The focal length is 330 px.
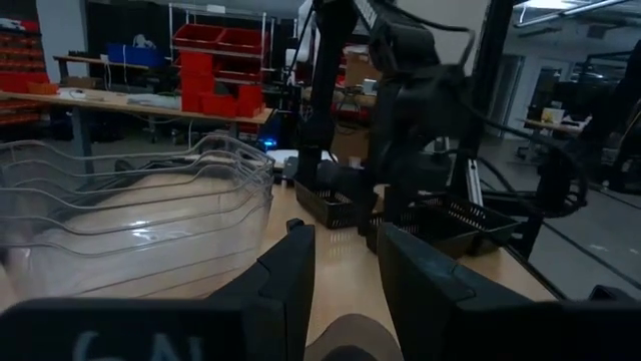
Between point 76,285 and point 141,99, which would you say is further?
point 141,99

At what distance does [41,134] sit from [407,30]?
425.0 cm

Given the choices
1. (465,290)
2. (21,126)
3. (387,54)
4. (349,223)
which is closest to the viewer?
(465,290)

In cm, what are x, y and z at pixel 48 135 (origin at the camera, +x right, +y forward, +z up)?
(-289.2, 338.0, 51.2)

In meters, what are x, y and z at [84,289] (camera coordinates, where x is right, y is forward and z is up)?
(-0.215, 0.289, -0.094)

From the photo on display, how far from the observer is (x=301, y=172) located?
0.740 meters

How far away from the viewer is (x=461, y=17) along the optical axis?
1.853 ft

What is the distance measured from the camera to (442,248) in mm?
468

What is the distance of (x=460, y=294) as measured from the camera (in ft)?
0.203

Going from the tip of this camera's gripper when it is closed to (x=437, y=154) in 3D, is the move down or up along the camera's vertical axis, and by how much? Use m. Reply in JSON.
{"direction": "up", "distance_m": 0.056}

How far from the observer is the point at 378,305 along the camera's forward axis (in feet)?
1.291

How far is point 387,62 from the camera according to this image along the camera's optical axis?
0.389 meters

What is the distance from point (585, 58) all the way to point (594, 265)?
142.16 inches

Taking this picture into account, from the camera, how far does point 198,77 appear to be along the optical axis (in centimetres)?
208.2

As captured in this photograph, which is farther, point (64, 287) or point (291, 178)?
point (291, 178)

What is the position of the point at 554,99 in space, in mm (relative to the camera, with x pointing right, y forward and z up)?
(3356, 4652, 1227)

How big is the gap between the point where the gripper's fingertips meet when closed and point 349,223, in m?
0.481

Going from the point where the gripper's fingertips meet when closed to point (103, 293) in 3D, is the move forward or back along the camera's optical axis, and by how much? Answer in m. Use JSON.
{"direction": "forward", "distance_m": 0.191}

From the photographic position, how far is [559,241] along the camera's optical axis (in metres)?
2.822

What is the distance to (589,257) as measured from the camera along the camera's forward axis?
256.5 centimetres

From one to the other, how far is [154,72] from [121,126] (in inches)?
31.81

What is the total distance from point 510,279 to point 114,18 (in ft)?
16.210

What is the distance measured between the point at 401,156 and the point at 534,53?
5552mm

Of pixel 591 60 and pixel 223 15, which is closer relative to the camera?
pixel 223 15

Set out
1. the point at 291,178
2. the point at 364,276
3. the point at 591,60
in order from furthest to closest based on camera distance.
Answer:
the point at 591,60, the point at 291,178, the point at 364,276

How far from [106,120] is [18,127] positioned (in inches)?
29.95

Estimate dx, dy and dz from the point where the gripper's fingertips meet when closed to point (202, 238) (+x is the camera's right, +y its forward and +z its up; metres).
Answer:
(-0.138, 0.236, -0.038)
